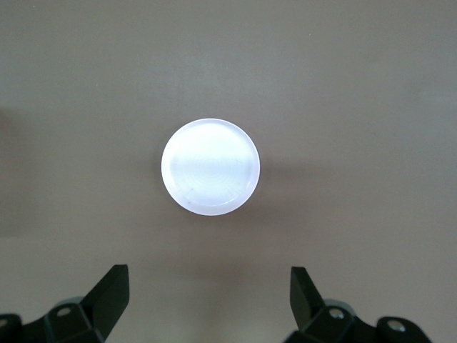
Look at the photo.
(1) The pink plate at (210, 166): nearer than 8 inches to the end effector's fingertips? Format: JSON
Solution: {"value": false}
